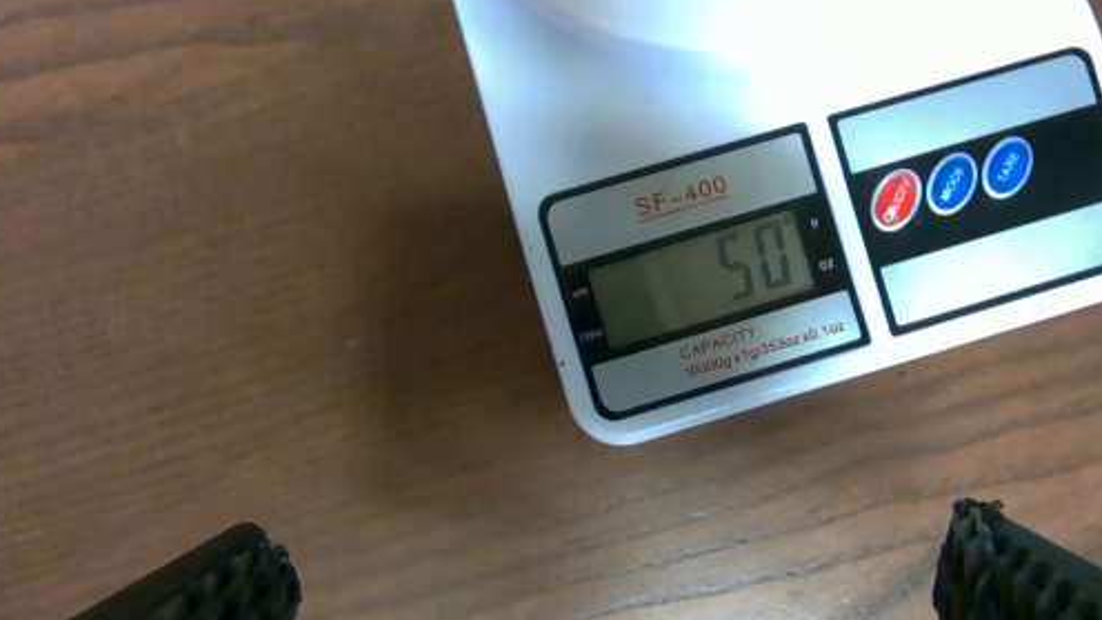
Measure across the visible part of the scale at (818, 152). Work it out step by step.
Actual size: about 15.2 cm
Edge pixels: (508, 183), (1093, 13)
Apparent size = sqrt((1093 - 508)^2 + (183 - 13)^2) = 609 px
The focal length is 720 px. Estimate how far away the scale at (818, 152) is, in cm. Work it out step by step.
Depth = focal length * actual size / apparent size = 720 * 15.2 / 609 = 18.0 cm
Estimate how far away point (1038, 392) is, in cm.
18.7
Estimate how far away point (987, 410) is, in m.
0.186
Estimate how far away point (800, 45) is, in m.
0.175
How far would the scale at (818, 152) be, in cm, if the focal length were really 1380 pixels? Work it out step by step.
Depth = focal length * actual size / apparent size = 1380 * 15.2 / 609 = 34.4 cm
